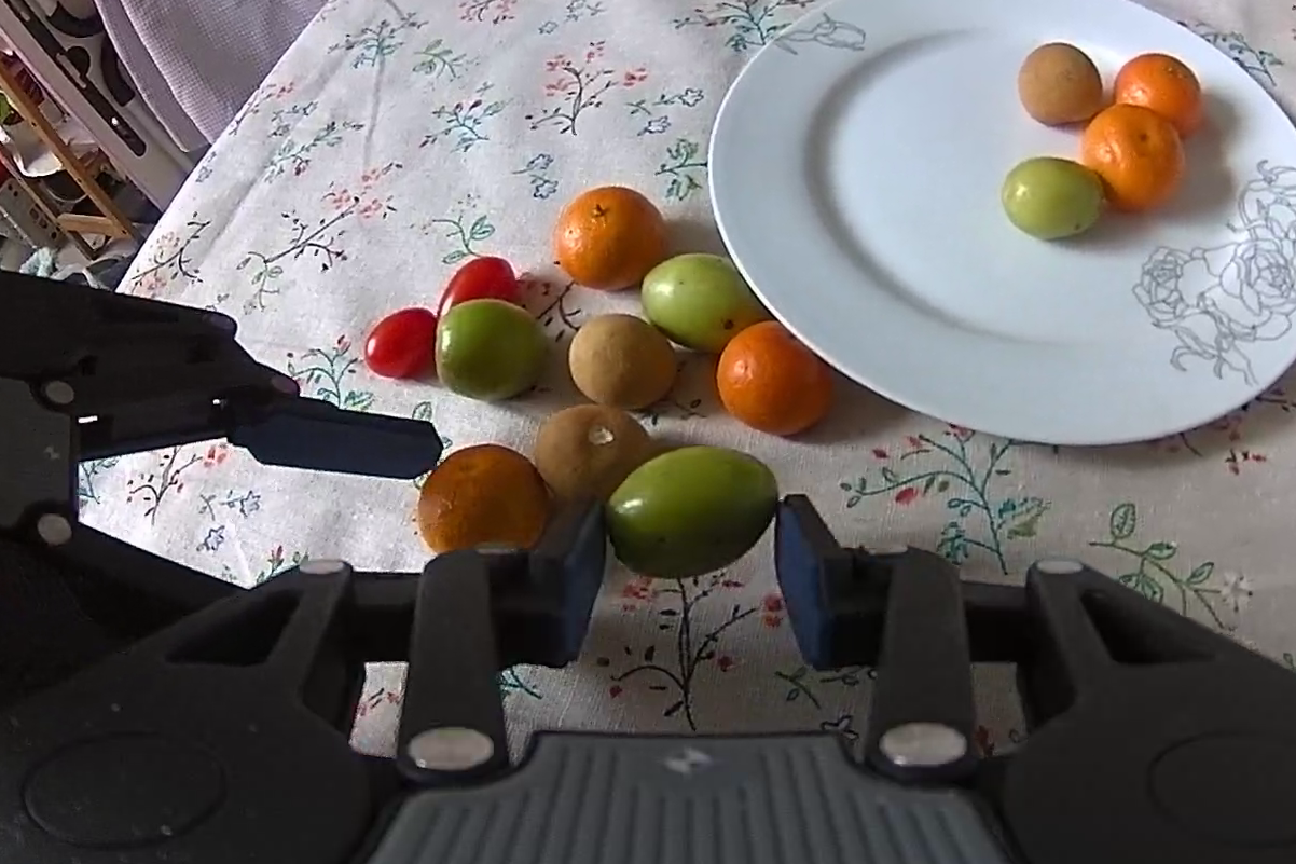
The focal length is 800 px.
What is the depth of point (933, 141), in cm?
25.1
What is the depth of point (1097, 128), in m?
0.213
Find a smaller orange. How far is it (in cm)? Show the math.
Location: (771, 380)
Edges: (728, 344), (814, 422)
Span in the image = √((814 - 728)² + (422 - 344)²) = 116 px
Real span ≈ 2.9 cm
Distance from the camera = focal length · real span / span in the image = 800 · 2.9 / 116 = 20.0 cm
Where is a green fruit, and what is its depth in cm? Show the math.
Location: (693, 506)
Edges: (676, 449), (709, 572)
Span in the image = √((709 - 676)² + (572 - 449)²) = 127 px
Real span ≈ 2.3 cm
Distance from the camera = focal length · real span / span in the image = 800 · 2.3 / 127 = 14.5 cm
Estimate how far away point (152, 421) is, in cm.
15.8
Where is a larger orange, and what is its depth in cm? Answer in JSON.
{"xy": [1130, 146], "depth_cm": 20.5}
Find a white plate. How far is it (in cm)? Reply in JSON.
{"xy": [867, 141], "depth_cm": 25.5}
